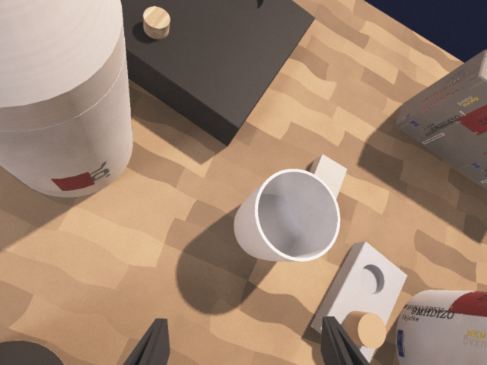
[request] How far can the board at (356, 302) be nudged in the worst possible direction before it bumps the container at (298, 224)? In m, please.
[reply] 0.036 m
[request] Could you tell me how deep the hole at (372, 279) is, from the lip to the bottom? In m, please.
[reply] 0.005 m
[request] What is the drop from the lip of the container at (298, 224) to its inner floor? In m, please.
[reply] 0.041 m
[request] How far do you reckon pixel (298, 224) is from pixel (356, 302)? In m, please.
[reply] 0.057 m
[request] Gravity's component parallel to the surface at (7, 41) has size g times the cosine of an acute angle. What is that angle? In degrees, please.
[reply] 34 degrees
